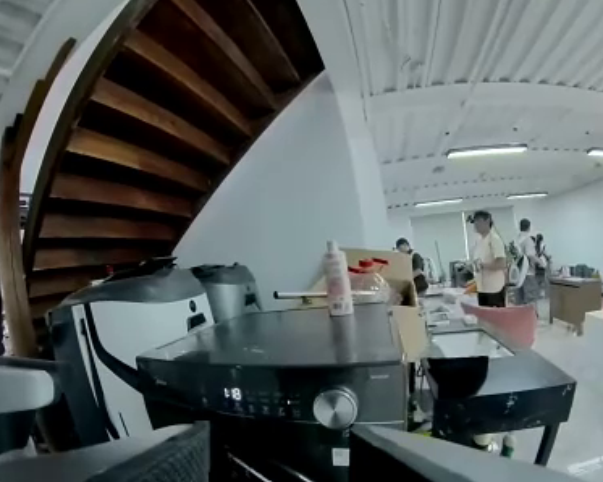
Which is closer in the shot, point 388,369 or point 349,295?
point 388,369

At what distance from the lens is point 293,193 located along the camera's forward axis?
1918mm

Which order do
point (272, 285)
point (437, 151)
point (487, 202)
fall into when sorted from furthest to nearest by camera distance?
point (487, 202), point (437, 151), point (272, 285)

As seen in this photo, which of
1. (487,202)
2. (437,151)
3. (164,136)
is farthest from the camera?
(487,202)

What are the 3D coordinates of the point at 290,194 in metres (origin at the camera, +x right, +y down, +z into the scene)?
(-0.084, -0.354, 1.921)

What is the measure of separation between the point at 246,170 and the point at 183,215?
637 millimetres

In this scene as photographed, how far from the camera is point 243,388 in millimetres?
346

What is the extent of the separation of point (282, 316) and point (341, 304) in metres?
0.234

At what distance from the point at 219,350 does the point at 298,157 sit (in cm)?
171.4

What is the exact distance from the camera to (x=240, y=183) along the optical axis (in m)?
2.001

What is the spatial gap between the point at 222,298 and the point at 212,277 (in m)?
0.144

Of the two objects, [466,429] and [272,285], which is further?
[272,285]

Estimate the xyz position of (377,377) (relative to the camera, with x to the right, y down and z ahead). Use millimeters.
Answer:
(112, 186, 303)

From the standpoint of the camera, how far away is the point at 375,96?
95.19 inches

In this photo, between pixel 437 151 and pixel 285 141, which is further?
pixel 437 151

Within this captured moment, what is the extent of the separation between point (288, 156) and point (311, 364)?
182.0cm

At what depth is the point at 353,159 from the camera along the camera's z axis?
186.0 centimetres

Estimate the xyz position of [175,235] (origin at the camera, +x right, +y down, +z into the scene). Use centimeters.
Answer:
(-113.4, -9.1, 208.4)

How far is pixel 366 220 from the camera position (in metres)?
1.847

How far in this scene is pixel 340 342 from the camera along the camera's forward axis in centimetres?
42.7

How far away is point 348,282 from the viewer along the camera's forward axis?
693 millimetres

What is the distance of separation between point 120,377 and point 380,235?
6.928 feet

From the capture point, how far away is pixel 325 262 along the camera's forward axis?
27.89 inches
